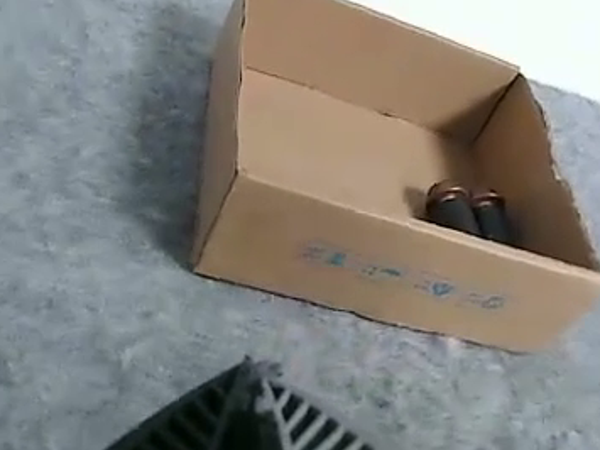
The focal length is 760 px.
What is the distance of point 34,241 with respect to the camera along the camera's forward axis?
26.2cm

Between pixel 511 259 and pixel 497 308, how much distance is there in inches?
1.07

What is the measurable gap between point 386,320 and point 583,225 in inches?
3.65

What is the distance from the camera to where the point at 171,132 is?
1.095 feet

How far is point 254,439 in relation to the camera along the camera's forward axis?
0.379ft

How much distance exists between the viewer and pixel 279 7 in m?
0.36

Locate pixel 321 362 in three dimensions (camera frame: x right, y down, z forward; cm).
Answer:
(0.8, 5.0, 27.3)

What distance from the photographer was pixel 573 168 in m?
0.45

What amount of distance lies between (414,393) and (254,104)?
162 millimetres

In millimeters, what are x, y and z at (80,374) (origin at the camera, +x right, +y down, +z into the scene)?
(-68, 46, 233)

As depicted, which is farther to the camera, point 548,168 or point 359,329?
point 548,168

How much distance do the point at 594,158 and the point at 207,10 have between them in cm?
24.9

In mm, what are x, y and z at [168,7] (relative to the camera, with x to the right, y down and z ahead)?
(-68, -112, 403)

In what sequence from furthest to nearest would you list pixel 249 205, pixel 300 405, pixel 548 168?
pixel 548 168
pixel 249 205
pixel 300 405

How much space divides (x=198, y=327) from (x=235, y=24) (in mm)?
146

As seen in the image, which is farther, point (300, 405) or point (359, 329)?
point (359, 329)

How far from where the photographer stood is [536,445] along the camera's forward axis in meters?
0.28

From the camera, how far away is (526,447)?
0.28 metres

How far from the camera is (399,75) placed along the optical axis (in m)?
0.39

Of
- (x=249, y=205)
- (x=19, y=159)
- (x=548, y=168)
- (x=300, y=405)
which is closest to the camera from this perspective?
(x=300, y=405)

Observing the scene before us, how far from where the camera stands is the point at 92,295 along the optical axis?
0.26 metres

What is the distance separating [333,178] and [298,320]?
90 mm

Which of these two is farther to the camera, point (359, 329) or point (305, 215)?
point (359, 329)
